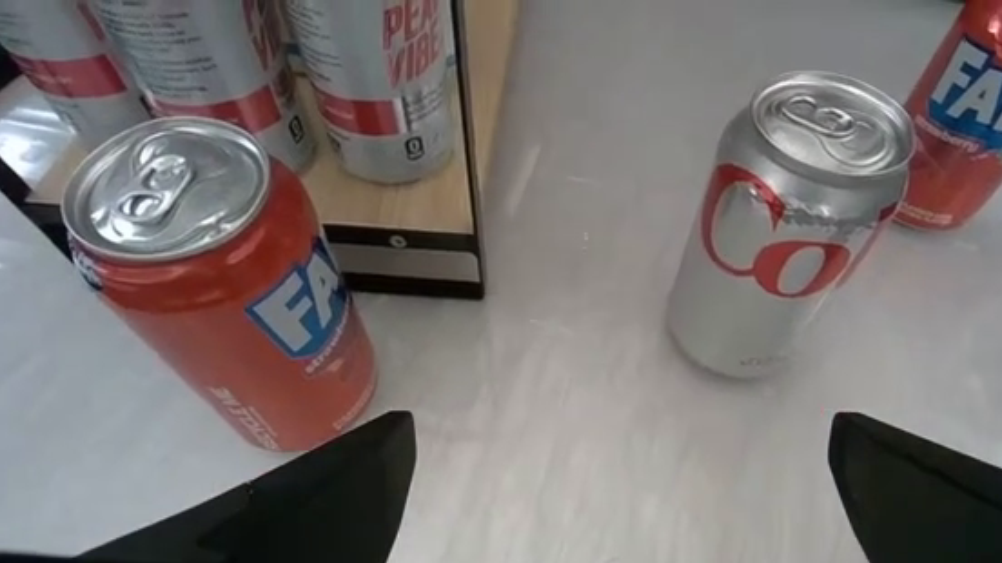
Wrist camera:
- In a mirror-image copy of this picture, where would the silver can at (788, 229) be relative to the red Fanta can at (216, 273): left or right?
A. left B. right
- A
- After rotating this photo by 180 degrees, is the silver can at (788, 229) to the left or right of the red Fanta can at (216, 273)?
A. right B. left
- B
